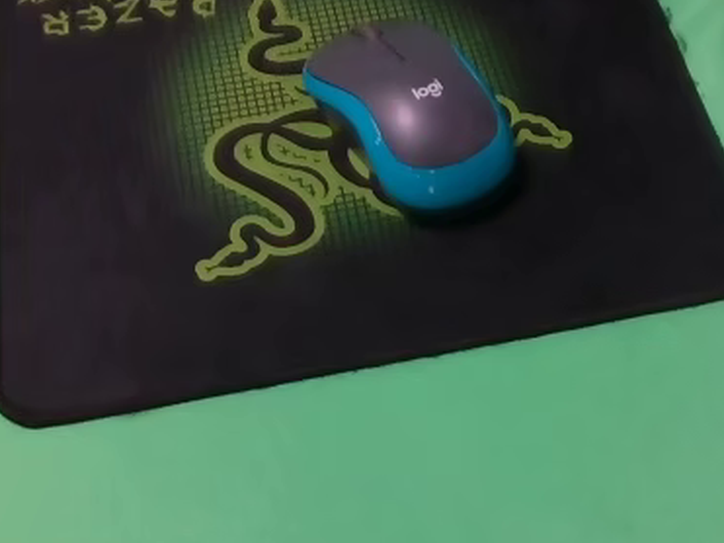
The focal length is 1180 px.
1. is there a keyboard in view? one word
No
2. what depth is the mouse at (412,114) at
about 16.5 inches
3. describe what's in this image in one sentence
A dark grey and blue Logi computer mouse sits on a black Razer mouse pad with a green snake logo, on a green surface.
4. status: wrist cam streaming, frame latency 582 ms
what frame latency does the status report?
582 ms
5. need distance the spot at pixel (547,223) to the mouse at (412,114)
about 2.5 inches
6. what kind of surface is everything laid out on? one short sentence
It's a plain green surface.
